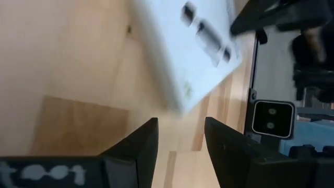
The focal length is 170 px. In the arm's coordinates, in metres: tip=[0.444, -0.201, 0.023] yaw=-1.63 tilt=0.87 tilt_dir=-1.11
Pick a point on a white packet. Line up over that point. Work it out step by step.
White packet: at (193, 47)
Where the gripper would land: (158, 121)
Gap right in the image ≈ 0.035 m
Gap up in the image ≈ 0.063 m
Image right, in the arm's axes = (cos(yaw), sin(yaw)) = (cos(-1.63), sin(-1.63)) = (-0.059, -0.998)
Image up, in the arm's axes = (-sin(yaw), cos(yaw)) = (0.998, -0.059)
Move = gap right · image right + gap up · image up = 0.035 · (-0.059, -0.998) + 0.063 · (0.998, -0.059) = (0.061, -0.039) m
New position = tip + move = (0.444, -0.201) + (0.061, -0.039) = (0.505, -0.240) m
Length of the move = √(0.061² + (-0.039)²) = 0.072 m
Lined up before moving (within 0.02 m)? 0.072 ≥ 0.02, so no
